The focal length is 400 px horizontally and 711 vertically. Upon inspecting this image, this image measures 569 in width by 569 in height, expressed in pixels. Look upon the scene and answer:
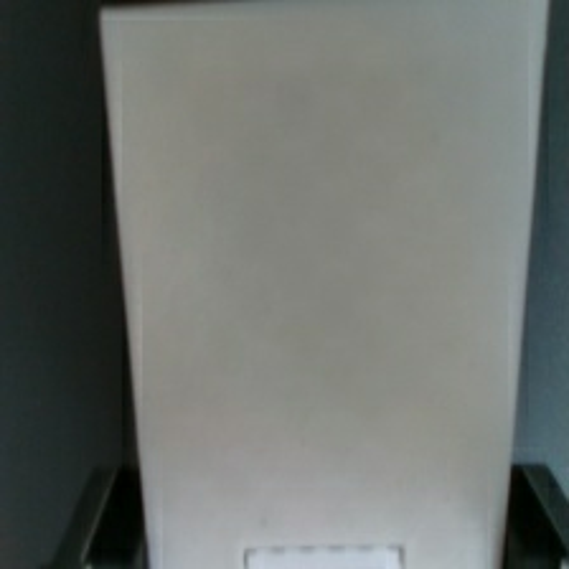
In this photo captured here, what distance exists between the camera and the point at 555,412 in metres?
0.096

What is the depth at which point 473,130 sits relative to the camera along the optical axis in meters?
0.066

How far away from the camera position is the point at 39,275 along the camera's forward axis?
96 mm

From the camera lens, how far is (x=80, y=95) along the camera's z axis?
0.089m

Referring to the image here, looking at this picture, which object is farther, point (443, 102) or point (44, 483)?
point (44, 483)

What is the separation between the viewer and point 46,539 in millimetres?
107

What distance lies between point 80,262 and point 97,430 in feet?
0.080

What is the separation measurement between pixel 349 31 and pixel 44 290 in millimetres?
79

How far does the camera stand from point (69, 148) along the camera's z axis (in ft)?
0.299

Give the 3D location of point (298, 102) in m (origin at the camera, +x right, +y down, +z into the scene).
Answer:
(0.002, -0.016, 0.064)

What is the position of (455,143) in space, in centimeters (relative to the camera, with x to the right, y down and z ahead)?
(2.7, -1.3, 6.6)

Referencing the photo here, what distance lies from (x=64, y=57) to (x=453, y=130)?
0.264 ft

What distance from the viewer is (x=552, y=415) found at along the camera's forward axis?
3.78 inches

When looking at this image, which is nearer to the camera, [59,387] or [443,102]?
[443,102]

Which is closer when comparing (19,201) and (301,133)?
(301,133)

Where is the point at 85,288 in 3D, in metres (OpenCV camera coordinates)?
(-0.048, 0.001, 0.096)

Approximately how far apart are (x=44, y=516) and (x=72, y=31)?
70 millimetres

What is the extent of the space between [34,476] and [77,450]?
0.042ft

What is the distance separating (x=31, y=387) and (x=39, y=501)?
0.018 metres

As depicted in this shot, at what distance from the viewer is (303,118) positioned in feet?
0.211

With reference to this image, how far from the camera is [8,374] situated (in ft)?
0.326
